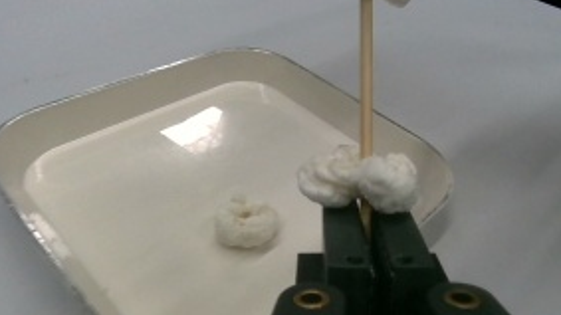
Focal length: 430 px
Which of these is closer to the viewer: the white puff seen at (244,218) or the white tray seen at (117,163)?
white puff
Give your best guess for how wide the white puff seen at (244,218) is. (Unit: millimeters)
24
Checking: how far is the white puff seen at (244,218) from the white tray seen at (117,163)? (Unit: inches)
2.8
